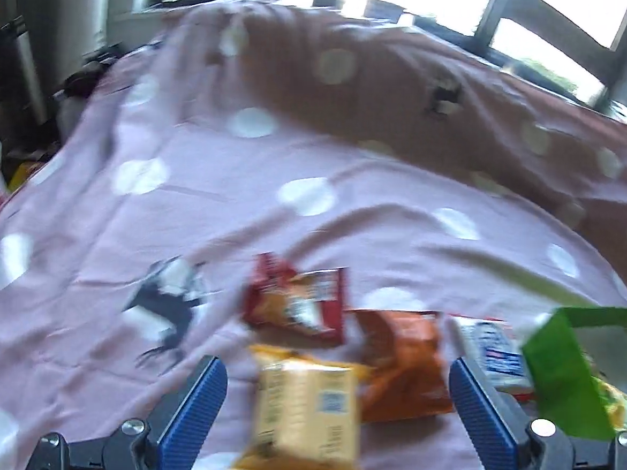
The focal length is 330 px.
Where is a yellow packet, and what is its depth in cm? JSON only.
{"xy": [307, 417], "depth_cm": 17.8}
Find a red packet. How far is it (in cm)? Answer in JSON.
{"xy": [303, 303], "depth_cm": 25.0}
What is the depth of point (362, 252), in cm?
32.4
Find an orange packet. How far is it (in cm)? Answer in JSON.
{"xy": [401, 342], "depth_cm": 20.1}
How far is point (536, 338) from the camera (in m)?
0.26
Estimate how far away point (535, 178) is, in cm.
50.9
